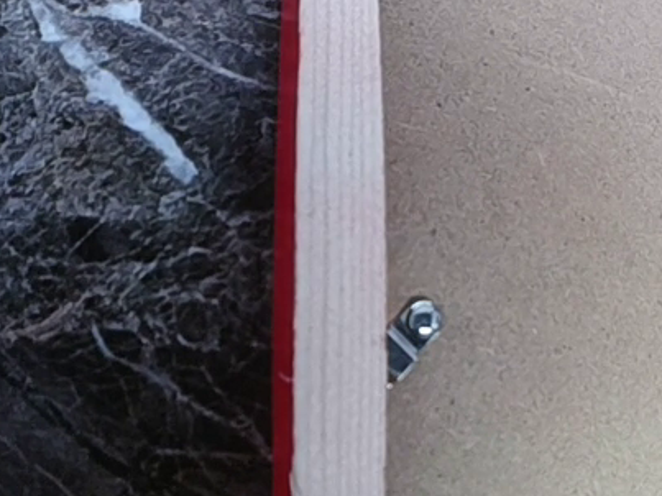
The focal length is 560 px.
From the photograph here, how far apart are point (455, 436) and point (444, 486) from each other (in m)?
0.010

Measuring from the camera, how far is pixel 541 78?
4.97 inches

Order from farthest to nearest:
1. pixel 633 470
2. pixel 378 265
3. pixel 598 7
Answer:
pixel 598 7 → pixel 633 470 → pixel 378 265

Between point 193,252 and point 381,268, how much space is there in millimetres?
36

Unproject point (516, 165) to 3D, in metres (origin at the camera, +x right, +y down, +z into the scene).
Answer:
(0.041, -0.019, 0.119)

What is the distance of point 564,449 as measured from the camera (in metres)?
0.109

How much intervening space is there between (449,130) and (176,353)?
0.234 feet

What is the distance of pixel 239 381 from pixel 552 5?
4.77 inches

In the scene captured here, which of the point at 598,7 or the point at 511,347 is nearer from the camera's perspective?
the point at 511,347

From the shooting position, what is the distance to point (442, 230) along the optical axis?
11.1 cm

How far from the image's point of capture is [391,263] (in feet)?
0.350

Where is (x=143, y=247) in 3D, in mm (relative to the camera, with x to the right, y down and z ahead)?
(-35, -1, 102)

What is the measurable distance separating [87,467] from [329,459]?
0.046 m

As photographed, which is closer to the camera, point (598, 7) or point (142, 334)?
point (142, 334)

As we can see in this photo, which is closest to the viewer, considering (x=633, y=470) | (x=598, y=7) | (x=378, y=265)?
(x=378, y=265)

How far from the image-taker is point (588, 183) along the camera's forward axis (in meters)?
0.124

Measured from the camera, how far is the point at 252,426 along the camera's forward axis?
0.334 ft

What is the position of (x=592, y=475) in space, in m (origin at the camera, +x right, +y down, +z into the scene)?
(0.059, 0.049, 0.109)

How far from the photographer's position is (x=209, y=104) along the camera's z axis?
0.361 ft

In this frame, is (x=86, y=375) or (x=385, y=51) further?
(x=385, y=51)

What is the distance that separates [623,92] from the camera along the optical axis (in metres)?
0.133

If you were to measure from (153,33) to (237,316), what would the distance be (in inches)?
2.43

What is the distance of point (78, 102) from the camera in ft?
0.337
